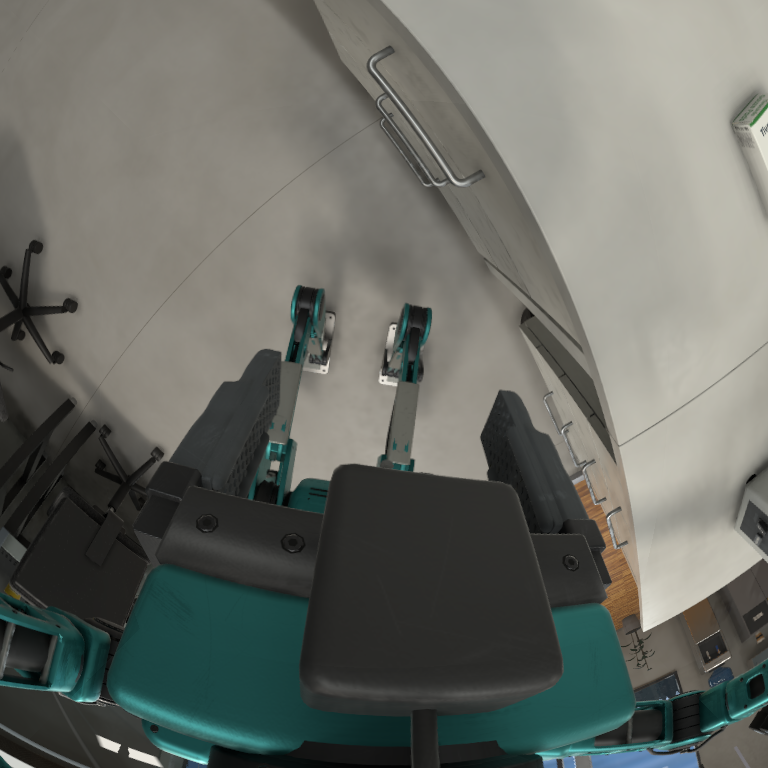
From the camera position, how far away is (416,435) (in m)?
1.294

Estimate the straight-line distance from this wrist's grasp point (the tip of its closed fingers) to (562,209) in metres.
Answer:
0.179

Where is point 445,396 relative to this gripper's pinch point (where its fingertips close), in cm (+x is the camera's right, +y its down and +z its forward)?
(20.5, 3.6, 104.7)

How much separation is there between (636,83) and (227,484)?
0.335 metres

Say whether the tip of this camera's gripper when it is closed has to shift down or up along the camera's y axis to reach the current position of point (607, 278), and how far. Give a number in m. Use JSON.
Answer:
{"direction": "up", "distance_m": 0.085}

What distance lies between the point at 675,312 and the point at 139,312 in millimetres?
1394

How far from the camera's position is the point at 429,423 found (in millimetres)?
1265

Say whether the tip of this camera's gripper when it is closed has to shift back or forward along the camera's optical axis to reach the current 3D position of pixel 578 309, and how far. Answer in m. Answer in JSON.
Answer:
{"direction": "forward", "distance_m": 0.084}

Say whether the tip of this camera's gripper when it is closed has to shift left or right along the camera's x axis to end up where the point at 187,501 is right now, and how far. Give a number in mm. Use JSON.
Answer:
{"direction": "left", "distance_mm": 42}

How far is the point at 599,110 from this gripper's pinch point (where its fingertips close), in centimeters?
24.0

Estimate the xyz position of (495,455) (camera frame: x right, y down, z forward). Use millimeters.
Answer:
(47, 30, 145)

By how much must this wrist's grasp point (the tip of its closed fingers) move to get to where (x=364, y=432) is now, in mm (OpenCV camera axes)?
(-72, 169, 1134)

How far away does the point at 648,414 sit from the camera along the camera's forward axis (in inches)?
11.47

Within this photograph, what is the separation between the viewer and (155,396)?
1.239m

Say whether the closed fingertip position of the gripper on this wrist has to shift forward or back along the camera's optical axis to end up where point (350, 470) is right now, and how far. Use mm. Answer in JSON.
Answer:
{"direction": "back", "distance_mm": 104}

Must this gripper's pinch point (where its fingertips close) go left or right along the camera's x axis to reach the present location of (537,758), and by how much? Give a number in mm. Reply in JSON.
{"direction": "right", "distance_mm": 24}

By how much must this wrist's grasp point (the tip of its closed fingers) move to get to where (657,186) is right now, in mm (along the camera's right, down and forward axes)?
(202, -153, 28)

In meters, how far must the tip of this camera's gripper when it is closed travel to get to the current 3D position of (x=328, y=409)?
1.106

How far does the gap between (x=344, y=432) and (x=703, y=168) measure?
124.2 centimetres

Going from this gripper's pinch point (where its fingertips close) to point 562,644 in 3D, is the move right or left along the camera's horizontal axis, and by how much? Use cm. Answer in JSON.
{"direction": "right", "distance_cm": 3.2}
